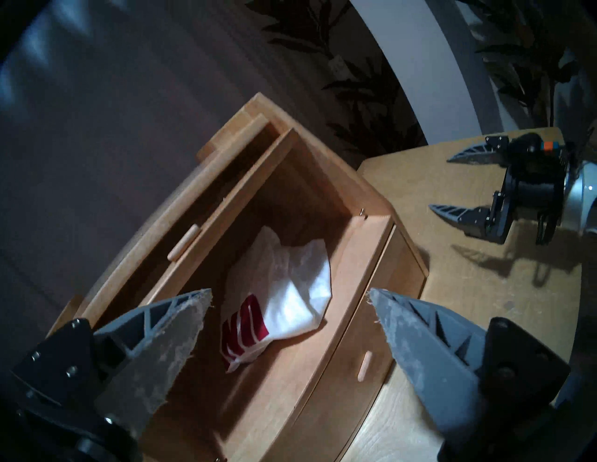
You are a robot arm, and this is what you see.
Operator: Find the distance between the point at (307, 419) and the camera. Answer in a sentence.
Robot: From where the picture was taken, the point at (307, 419) is about 223 mm away.
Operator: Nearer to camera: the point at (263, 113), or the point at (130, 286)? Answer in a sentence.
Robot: Of the two, the point at (263, 113) and the point at (130, 286), the one nearest the camera is the point at (130, 286).
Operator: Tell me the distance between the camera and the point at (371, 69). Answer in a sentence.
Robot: The range from the camera to the point at (371, 69) is 1198 mm.
